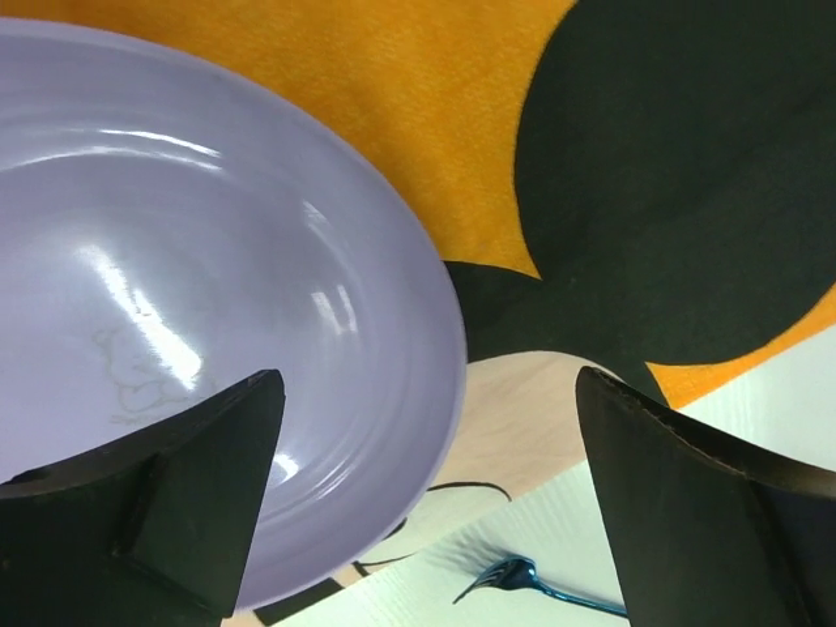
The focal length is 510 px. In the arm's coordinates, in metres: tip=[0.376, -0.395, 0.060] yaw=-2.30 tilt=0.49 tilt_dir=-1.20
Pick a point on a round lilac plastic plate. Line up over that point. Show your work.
Round lilac plastic plate: at (199, 241)
Where the gripper would land: (409, 337)
Gap right in the picture: about -0.061 m
Gap up in the picture: about 0.038 m
Picture right, in the arm's axes = (cos(yaw), sin(yaw)) = (cos(-2.30), sin(-2.30)) = (-0.666, -0.746)
Picture up, in the arm's axes = (-sin(yaw), cos(yaw)) = (0.746, -0.666)
Move = gap right * picture right + gap up * picture up = -0.061 * (-0.666, -0.746) + 0.038 * (0.746, -0.666) = (0.069, 0.020) m
New position = tip + move = (0.376, -0.395) + (0.069, 0.020) = (0.445, -0.375) m
Distance to move = sqrt(0.069^2 + 0.020^2) = 0.072 m
Already lined up (within 0.02 m)? 0.072 >= 0.02, so no
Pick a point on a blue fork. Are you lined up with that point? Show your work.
Blue fork: at (512, 574)
Where the gripper would land: (409, 337)
Gap right in the picture: about 0.053 m
Gap up in the picture: about -0.157 m
Picture right, in the arm's axes = (cos(yaw), sin(yaw)) = (cos(-2.30), sin(-2.30)) = (-0.666, -0.746)
Picture up, in the arm's axes = (-sin(yaw), cos(yaw)) = (0.746, -0.666)
Move = gap right * picture right + gap up * picture up = 0.053 * (-0.666, -0.746) + (-0.157) * (0.746, -0.666) = (-0.152, 0.065) m
New position = tip + move = (0.376, -0.395) + (-0.152, 0.065) = (0.224, -0.330) m
Distance to move = sqrt((-0.152)^2 + 0.065^2) = 0.165 m
Lined up (within 0.02 m)? 0.165 >= 0.02, so no
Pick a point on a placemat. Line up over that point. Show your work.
Placemat: at (610, 163)
Where the gripper would land: (409, 337)
Gap right in the picture: about 0.067 m
Gap up in the picture: about 0.054 m
Picture right, in the arm's axes = (cos(yaw), sin(yaw)) = (cos(-2.30), sin(-2.30)) = (-0.666, -0.746)
Picture up, in the arm's axes = (-sin(yaw), cos(yaw)) = (0.746, -0.666)
Move = gap right * picture right + gap up * picture up = 0.067 * (-0.666, -0.746) + 0.054 * (0.746, -0.666) = (-0.004, -0.086) m
New position = tip + move = (0.376, -0.395) + (-0.004, -0.086) = (0.372, -0.481) m
Distance to move = sqrt((-0.004)^2 + (-0.086)^2) = 0.086 m
Already lined up (within 0.02 m)? 0.086 >= 0.02, so no
